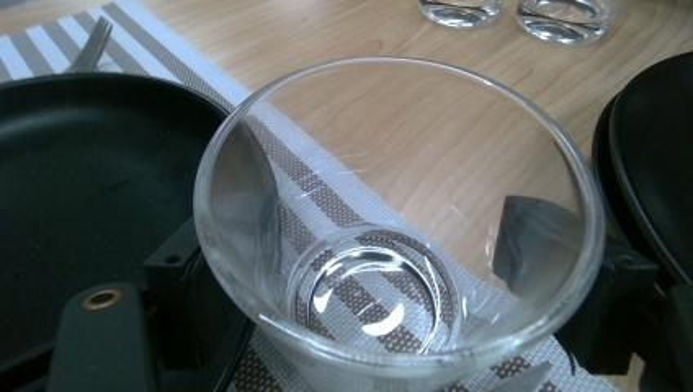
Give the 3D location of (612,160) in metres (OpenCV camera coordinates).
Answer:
(0.102, -0.013, 0.135)

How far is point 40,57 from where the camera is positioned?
0.24 meters

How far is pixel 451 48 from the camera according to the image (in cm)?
25.0

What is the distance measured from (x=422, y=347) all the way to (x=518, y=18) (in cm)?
26.2

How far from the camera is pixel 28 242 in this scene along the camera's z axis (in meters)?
0.15

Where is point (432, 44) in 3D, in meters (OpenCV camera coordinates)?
(0.062, -0.108, 0.252)

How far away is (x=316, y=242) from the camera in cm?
13.4

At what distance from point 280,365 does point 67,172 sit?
0.14m

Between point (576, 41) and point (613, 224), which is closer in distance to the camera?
point (613, 224)

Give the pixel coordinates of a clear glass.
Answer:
(391, 237)

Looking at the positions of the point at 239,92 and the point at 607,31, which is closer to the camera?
the point at 239,92

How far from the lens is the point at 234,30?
26.7 cm

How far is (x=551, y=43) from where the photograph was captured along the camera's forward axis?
0.830 feet

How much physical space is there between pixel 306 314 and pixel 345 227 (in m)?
0.03

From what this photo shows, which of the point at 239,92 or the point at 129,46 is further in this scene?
the point at 129,46

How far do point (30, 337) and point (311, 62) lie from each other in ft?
0.66

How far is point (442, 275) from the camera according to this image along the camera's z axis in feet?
0.40

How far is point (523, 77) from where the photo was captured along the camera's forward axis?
0.747ft
